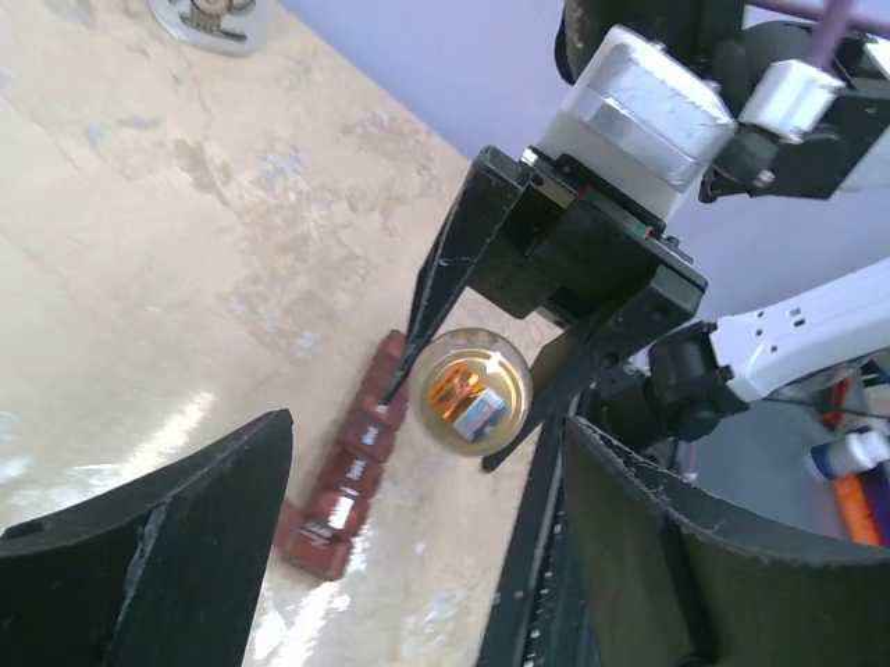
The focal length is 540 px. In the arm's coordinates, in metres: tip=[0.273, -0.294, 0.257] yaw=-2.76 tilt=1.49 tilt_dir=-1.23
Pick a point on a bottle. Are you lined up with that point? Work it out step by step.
Bottle: pixel (470, 378)
Where the gripper would land if lowered straight down: (237, 591)
Error right in the picture ≈ 0.026 m
Error up in the picture ≈ 0.032 m
Picture right, in the arm's axes = (cos(yaw), sin(yaw)) = (cos(-2.76), sin(-2.76)) = (-0.928, -0.372)
Picture up, in the arm's axes = (-sin(yaw), cos(yaw)) = (0.372, -0.928)
Move = error right × picture right + error up × picture up = 0.026 × (-0.928, -0.372) + 0.032 × (0.372, -0.928) = (-0.012, -0.039) m
Goal = tip + move = (0.273, -0.294) + (-0.012, -0.039) = (0.261, -0.333) m
Length of the move = √((-0.012)² + (-0.039)²) = 0.041 m
Lined up (within 0.02 m)? 0.041 ≥ 0.02, so no
